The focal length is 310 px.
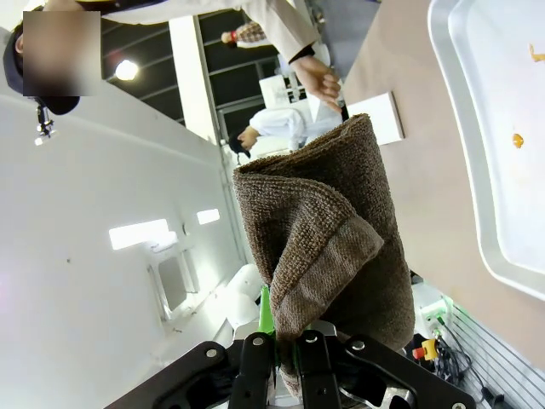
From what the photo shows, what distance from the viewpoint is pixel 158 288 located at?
2869 millimetres

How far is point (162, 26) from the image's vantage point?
5269 millimetres

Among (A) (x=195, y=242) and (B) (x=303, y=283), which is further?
(A) (x=195, y=242)

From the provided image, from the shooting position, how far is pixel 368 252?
10.5 centimetres

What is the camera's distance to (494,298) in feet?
1.180

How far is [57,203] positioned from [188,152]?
9.880 ft

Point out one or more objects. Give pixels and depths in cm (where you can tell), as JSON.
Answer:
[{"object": "folded cloth", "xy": [328, 247], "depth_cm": 10.6}, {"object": "tray", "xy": [457, 128]}]

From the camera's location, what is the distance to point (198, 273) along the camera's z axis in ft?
12.833

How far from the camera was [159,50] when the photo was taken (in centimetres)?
534.4

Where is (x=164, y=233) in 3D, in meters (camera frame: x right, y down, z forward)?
(-1.194, 0.240, 3.325)

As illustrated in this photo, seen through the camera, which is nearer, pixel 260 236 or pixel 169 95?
pixel 260 236

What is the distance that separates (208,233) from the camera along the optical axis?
468.6cm

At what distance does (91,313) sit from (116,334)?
1.003 feet

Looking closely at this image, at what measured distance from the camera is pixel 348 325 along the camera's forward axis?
13.4 cm

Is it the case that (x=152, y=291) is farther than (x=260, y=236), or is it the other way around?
(x=152, y=291)

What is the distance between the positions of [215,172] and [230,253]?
155.2 centimetres

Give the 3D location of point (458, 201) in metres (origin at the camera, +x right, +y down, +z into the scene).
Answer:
(0.301, -0.016, 0.439)

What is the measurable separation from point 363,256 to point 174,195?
396.0cm
